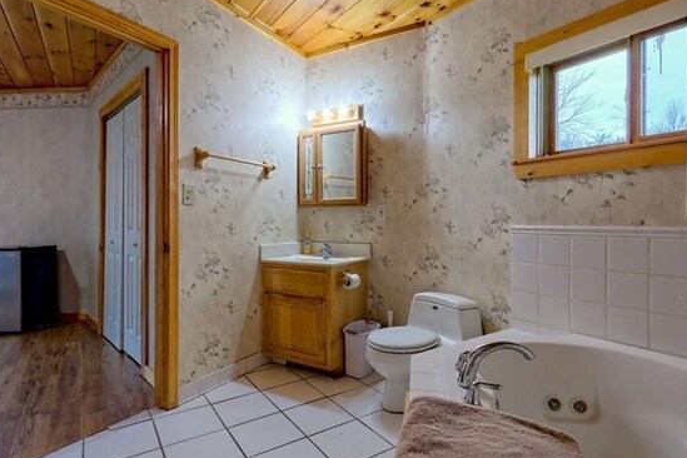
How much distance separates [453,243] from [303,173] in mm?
1250

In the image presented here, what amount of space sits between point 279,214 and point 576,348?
1945 mm

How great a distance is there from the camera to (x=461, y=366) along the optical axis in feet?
3.64

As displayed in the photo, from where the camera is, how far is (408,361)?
1865 mm

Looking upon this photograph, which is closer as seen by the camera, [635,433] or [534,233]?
[635,433]

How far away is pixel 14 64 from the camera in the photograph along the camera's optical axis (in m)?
3.08

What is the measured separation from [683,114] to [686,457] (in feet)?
4.08

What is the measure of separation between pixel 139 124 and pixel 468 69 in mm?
2195

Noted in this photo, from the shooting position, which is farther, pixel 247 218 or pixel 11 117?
pixel 11 117

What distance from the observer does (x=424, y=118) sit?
2365 millimetres

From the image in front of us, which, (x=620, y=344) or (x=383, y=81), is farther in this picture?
(x=383, y=81)

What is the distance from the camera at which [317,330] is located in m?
2.30

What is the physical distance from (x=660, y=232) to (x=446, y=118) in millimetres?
1220

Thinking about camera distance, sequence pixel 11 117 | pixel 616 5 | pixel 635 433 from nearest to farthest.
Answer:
pixel 635 433 → pixel 616 5 → pixel 11 117

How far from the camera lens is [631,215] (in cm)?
155

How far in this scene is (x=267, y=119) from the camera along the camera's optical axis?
101 inches

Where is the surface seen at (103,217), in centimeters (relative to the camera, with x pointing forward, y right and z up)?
(320, -210, 10)

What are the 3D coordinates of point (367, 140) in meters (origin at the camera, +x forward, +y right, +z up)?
(2.60, 0.17, 0.62)

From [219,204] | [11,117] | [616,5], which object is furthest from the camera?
[11,117]

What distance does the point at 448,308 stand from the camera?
2048mm

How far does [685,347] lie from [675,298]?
0.18 metres

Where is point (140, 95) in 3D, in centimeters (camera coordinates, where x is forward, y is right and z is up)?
(244, -135, 89)

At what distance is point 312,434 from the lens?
170cm
